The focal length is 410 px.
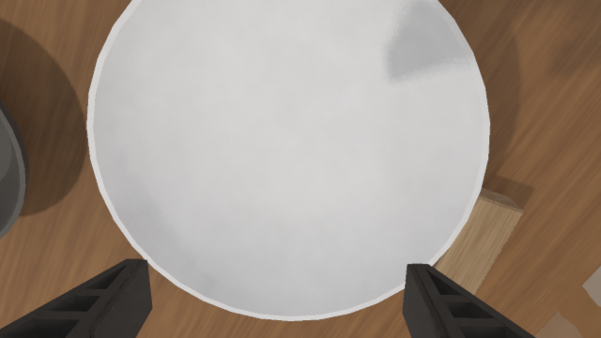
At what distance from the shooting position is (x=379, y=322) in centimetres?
27.7

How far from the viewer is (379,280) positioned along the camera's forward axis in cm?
22.3

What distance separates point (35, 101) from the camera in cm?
23.5

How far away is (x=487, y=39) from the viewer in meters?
0.21

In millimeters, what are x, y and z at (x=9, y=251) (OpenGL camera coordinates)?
(-193, -55, -271)

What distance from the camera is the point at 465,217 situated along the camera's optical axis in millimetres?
200

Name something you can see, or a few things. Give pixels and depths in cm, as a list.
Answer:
- block (480, 239): 22.8 cm
- bowl (288, 146): 23.3 cm

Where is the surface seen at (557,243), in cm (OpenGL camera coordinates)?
(15.8, -4.6, -25.1)

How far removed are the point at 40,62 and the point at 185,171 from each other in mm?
100

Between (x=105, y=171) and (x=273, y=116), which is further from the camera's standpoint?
(x=273, y=116)

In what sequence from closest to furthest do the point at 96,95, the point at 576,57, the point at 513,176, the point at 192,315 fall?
the point at 96,95
the point at 576,57
the point at 513,176
the point at 192,315

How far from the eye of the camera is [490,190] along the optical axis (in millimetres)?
241

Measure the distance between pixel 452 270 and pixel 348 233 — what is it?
63 mm

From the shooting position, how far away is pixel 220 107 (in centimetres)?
22.7

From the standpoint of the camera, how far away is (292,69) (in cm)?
21.8

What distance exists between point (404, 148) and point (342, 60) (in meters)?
0.06

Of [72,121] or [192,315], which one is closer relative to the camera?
[72,121]

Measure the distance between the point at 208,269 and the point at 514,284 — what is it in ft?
0.63
